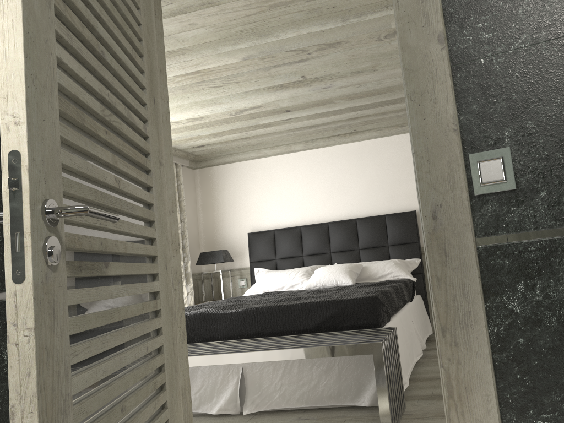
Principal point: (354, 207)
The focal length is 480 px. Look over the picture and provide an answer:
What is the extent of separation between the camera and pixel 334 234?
6519 mm

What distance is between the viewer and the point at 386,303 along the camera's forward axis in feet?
12.5

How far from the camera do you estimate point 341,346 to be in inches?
115

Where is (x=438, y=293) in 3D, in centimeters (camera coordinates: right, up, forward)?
(26, -27, 149)

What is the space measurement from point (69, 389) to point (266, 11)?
2.81 meters

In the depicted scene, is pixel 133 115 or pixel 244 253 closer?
pixel 133 115

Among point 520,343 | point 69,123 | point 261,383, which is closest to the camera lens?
point 69,123

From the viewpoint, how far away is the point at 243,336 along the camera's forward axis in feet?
12.3

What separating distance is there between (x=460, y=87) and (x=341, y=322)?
2.43 m

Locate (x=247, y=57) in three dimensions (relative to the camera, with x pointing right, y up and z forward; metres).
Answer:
(-0.87, 1.23, 3.91)

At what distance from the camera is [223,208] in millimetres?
7081

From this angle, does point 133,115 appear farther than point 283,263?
No

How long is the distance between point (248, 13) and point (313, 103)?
1.97 meters

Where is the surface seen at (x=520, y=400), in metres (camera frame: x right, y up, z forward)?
(0.48, -0.56, 1.40)

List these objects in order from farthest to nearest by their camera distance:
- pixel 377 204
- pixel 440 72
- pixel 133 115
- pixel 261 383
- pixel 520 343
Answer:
pixel 377 204, pixel 261 383, pixel 133 115, pixel 440 72, pixel 520 343

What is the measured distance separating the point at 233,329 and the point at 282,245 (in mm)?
2938

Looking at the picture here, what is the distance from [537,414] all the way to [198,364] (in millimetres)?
2364

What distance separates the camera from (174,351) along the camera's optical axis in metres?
1.90

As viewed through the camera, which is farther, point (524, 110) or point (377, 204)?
point (377, 204)

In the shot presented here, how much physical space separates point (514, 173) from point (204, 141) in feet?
17.6

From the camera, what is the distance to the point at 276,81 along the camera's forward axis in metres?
4.48

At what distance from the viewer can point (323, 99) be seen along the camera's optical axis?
5.13 m

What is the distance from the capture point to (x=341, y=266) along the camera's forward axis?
18.7ft
